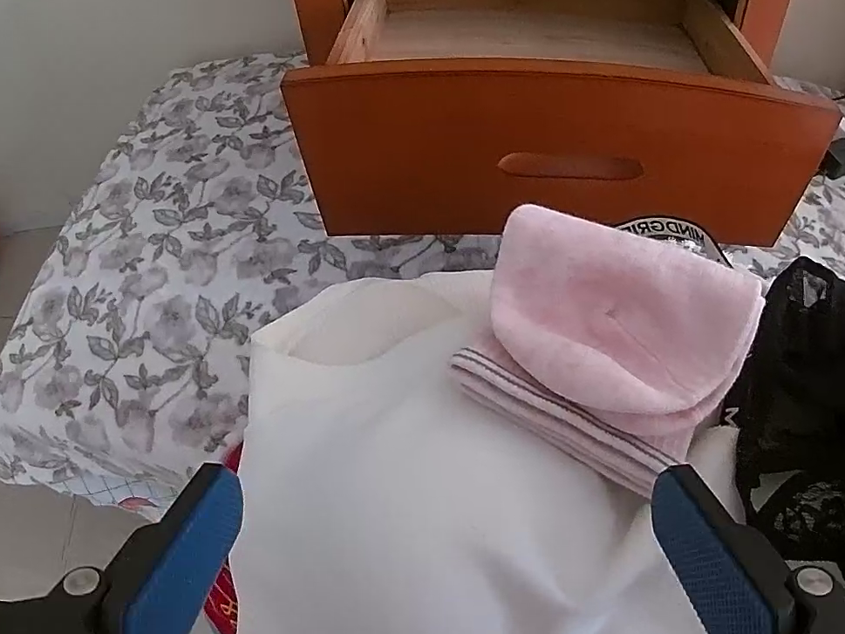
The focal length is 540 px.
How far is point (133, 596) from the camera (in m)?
0.064
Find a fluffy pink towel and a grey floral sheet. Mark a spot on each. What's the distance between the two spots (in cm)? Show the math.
Fluffy pink towel: pixel (637, 330), depth ~ 15.7 cm
Grey floral sheet: pixel (195, 236), depth ~ 58.3 cm
Gap across the image ~ 36.9 cm
Depth gap = 58.3 - 15.7 = 42.6 cm
Distance = sqrt(gap across the image**2 + depth gap**2) = sqrt(36.9**2 + 42.6**2) = 56.4 cm
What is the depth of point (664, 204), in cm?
35.9
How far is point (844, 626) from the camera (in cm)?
5.2
